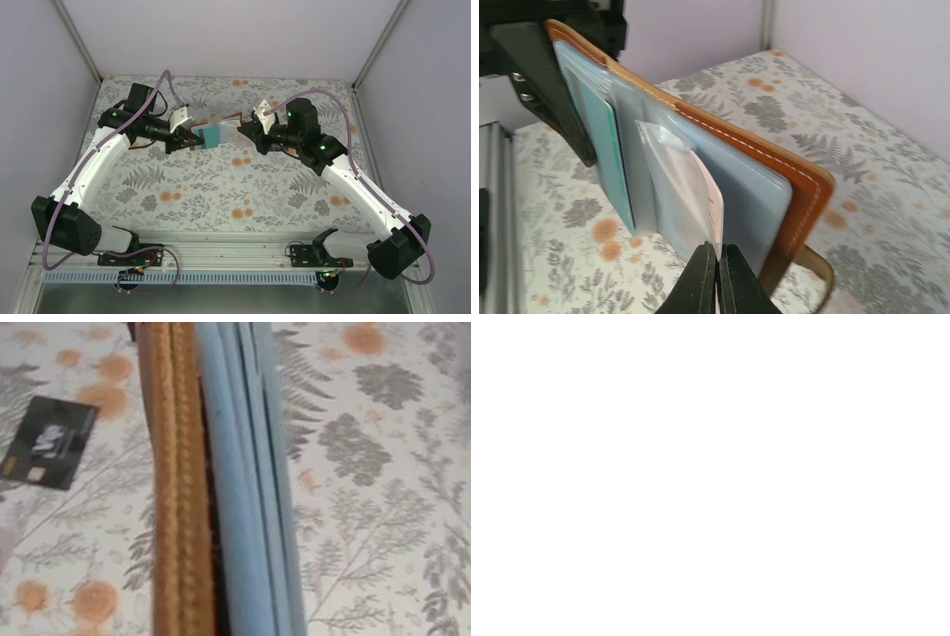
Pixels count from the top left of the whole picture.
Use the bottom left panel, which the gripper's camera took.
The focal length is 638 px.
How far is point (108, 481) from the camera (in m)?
0.458
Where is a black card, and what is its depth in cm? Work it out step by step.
Position in the image: (49, 444)
Edge pixels: (16, 430), (82, 456)
Apparent size = √((82 − 16)² + (456 − 430)²) = 71 px
Physical size ≈ 5.4 cm
Depth = focal length × physical size / apparent size = 638 × 5.4 / 71 = 48.5 cm
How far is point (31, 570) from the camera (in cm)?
41.0
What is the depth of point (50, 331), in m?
0.541
